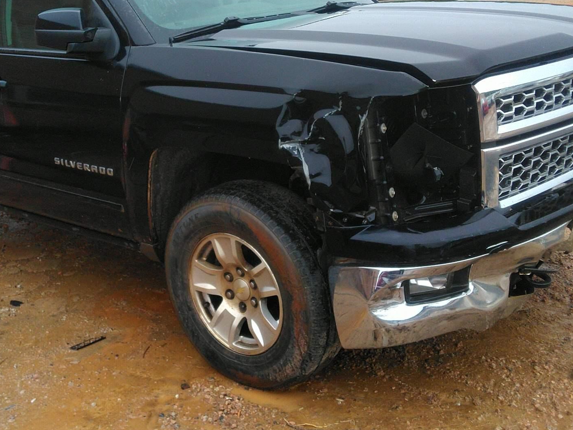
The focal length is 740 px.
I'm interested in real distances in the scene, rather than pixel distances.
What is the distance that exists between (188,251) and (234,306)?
314 millimetres

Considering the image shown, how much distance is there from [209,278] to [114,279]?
1551 millimetres

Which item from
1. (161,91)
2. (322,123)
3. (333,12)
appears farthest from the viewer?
(333,12)

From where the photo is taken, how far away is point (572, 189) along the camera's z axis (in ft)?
9.97

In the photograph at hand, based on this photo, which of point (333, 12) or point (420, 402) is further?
point (333, 12)

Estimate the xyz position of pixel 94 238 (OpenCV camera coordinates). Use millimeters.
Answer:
(-1013, 126, 3830)

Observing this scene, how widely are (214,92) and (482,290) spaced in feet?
4.18

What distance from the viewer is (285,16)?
12.1 ft

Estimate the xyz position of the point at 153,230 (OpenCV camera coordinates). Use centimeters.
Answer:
(-64, 8, 349)

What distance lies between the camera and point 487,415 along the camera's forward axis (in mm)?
3082

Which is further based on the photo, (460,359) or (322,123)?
(460,359)

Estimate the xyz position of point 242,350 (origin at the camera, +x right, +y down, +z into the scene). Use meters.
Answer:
(-0.19, 0.58, 3.20)

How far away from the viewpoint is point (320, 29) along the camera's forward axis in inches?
126

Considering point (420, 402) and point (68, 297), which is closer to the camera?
point (420, 402)

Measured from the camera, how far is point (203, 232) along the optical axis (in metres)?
3.12

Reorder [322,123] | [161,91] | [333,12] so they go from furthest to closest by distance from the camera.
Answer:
1. [333,12]
2. [161,91]
3. [322,123]

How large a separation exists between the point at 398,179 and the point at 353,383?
1.11m

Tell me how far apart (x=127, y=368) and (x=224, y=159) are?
3.79ft

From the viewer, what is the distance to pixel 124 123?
130 inches

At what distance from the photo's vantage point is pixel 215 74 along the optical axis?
2.95 metres

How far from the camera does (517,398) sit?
318 centimetres

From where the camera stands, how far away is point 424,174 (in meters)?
2.66

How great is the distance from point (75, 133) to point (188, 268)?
36.7 inches
